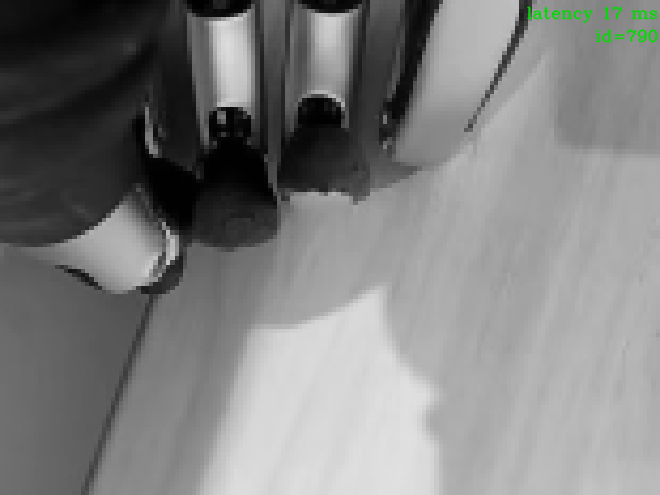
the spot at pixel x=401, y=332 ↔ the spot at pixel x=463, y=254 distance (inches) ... 0.9
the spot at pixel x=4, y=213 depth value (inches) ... 2.7
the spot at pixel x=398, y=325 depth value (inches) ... 5.7
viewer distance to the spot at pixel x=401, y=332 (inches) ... 5.7
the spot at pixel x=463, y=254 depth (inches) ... 5.6
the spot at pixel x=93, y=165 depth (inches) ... 2.8
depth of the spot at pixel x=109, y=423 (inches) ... 7.3
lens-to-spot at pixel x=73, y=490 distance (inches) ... 6.6
